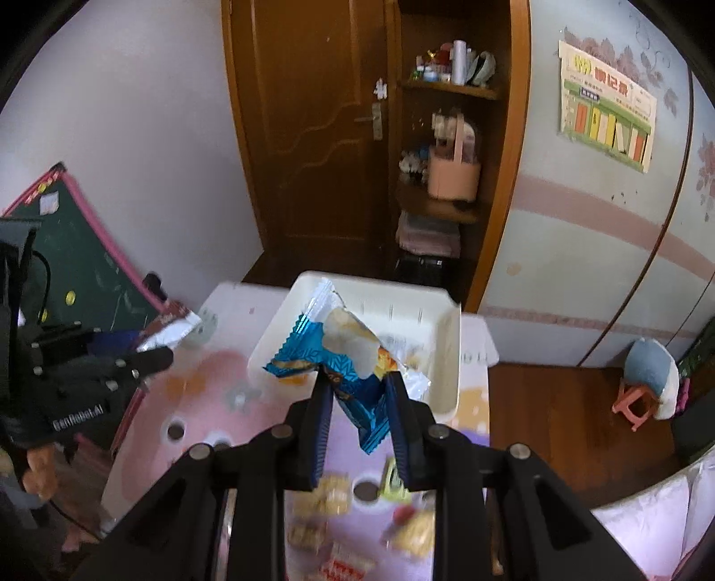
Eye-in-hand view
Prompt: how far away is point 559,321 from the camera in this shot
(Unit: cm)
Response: Depth: 94.6 centimeters.

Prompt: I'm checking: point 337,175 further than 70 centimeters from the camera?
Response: Yes.

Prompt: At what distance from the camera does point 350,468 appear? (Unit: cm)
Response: That's 35.7 centimeters.

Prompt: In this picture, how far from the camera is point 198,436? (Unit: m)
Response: The camera is 0.384 meters from point 198,436.

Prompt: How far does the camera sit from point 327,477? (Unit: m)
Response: It's about 0.330 meters away.

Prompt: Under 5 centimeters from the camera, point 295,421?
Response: No.

